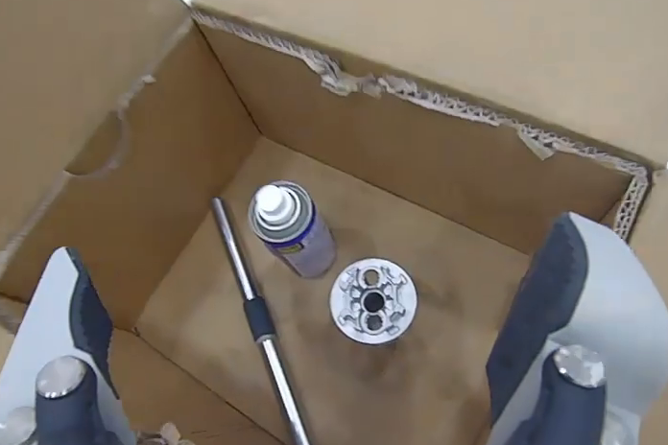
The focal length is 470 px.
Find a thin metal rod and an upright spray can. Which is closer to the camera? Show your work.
Thin metal rod: pixel (262, 326), depth ~ 36.5 cm
Upright spray can: pixel (290, 228), depth ~ 29.6 cm
Compare the depths: 29.6 < 36.5
Answer: upright spray can
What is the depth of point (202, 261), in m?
0.409
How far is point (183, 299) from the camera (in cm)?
39.8
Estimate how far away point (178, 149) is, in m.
0.365
